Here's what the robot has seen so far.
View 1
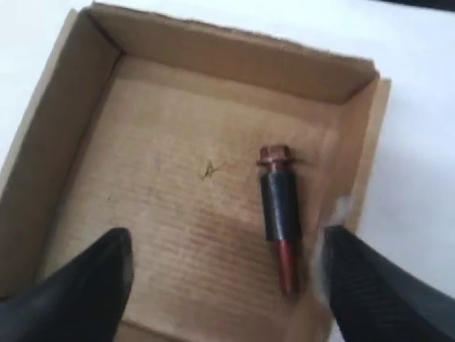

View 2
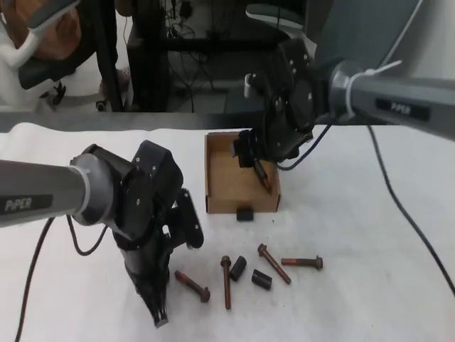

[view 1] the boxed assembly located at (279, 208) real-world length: 72 mm
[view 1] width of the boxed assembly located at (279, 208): 17 mm
